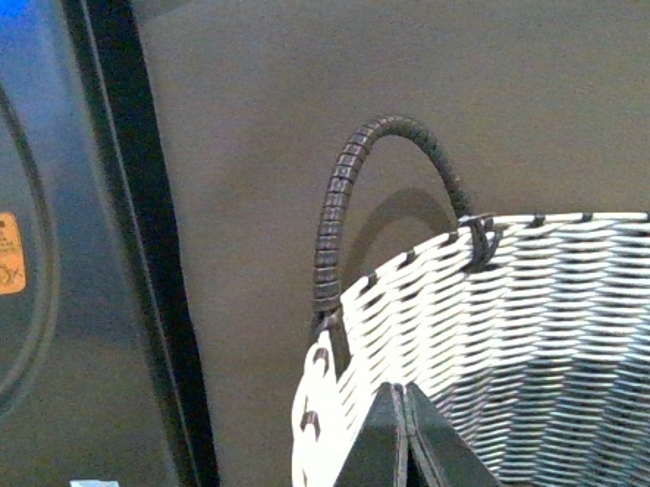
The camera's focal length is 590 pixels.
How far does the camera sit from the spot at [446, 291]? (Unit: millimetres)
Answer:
Roughly 364 mm from the viewpoint.
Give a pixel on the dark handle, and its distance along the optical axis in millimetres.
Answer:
[339, 191], 265 mm
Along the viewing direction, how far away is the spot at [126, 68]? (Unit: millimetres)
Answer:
368 mm, roughly.
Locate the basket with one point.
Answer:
[600, 349]
